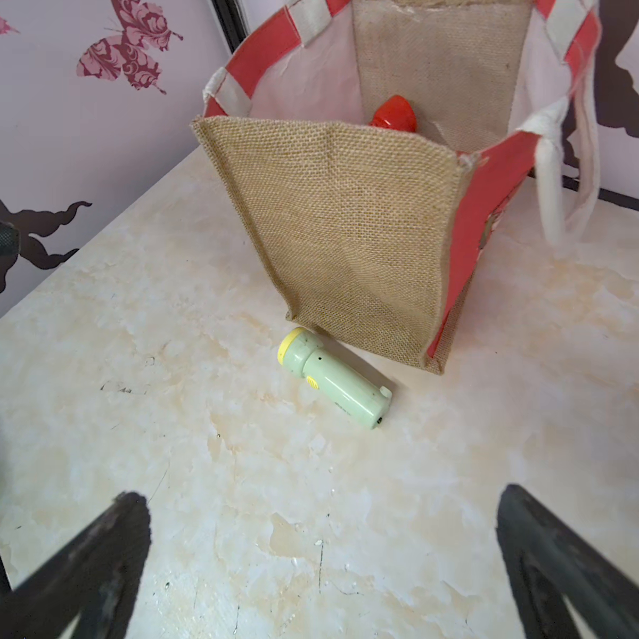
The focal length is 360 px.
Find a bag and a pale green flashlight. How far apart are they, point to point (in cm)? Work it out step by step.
Bag: pixel (369, 209), depth ≈ 24.0 cm
Pale green flashlight: pixel (305, 358), depth ≈ 36.3 cm
Offset in the image plane ≈ 11.9 cm
Depth offset = 36.3 − 24.0 = 12.3 cm
Straight-line distance = √(offset in the image plane² + depth offset²) = √(11.9² + 12.3²) = 17.1 cm
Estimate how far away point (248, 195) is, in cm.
28.9
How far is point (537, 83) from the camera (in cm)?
29.1
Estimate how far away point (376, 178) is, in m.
0.22
